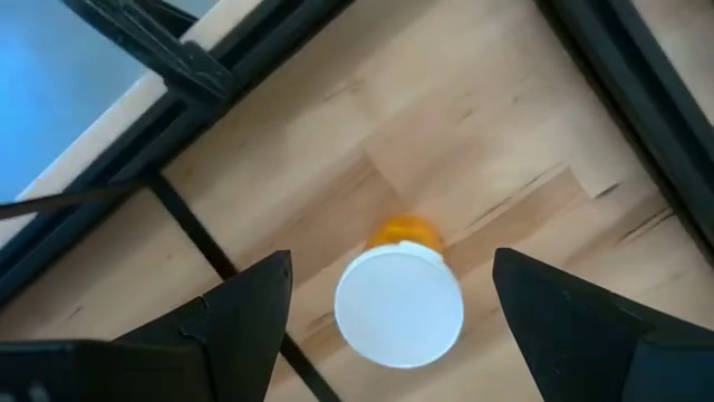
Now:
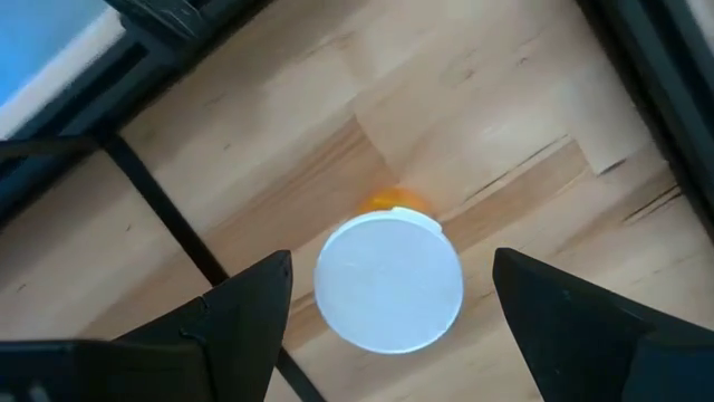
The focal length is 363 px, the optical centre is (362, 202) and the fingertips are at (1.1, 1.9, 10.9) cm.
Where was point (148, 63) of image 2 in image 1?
[186, 115]
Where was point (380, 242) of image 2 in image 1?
[391, 272]
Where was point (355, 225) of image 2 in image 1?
[369, 257]
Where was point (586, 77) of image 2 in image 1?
[576, 112]
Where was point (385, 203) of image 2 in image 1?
[396, 231]
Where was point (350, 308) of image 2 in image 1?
[366, 329]
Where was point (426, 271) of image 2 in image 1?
[430, 297]
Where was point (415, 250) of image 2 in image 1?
[420, 279]
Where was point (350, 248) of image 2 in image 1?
[365, 277]
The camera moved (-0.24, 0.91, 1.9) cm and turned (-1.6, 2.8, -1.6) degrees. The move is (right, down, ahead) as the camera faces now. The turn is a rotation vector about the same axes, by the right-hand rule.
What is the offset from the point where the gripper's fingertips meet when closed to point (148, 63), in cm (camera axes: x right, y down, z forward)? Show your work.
Match in image 1: (186, 115)
Lens distortion: small
Without the rotation = (186, 115) rotated by (1.6, -2.8, 1.6) degrees = (165, 97)
Shift in y = 97 − 63 = 34 px
Pixels from centre = 97 − 202 = -105 px
Depth = (focal length × move down − pixels from centre × move ahead) ÷ shift = (363 × 0.91 − (-105) × 1.9) ÷ 34 = (330.33 − (-199.5)) ÷ 34 = 529.83 ÷ 34 = 15.6 cm
Right of the camera ≈ -9.3 cm
Down from the camera ≈ -6.1 cm
From the fingertips = (right, down, depth) − fingertips = (-9.3, -6.1, 15.6) − (1.1, 1.9, 10.9) = (-10.4, -8.0, 4.7) cm
Is that point where the fingertips would close? no
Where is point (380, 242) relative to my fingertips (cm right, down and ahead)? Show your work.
Match in image 1: (391, 272)
Lens distortion: small
Without the rotation = (391, 272) rotated by (1.6, -2.8, 1.6) degrees = (371, 262)
Shift in y = 262 − 242 = 20 px
Pixels from centre = 262 − 202 = 60 px
Depth = (focal length × move down − pixels from centre × move ahead) ÷ shift = (363 × 0.91 − 60 × 1.9) ÷ 20 = (330.33 − 114) ÷ 20 = 216.33 ÷ 20 = 10.8 cm
Right of the camera = (x − centre x) × depth ÷ focal length = (380 − 362) × 10.8 ÷ 363 = 0.5 cm
Down from the camera = (y − centre y) × depth ÷ focal length = (242 − 202) × 10.8 ÷ 363 = 1.2 cm
From the fingertips = (right, down, depth) − fingertips = (0.5, 1.2, 10.8) − (1.1, 1.9, 10.9) = (-0.6, -0.7, -0.1) cm
Is that point where the fingertips would close? yes
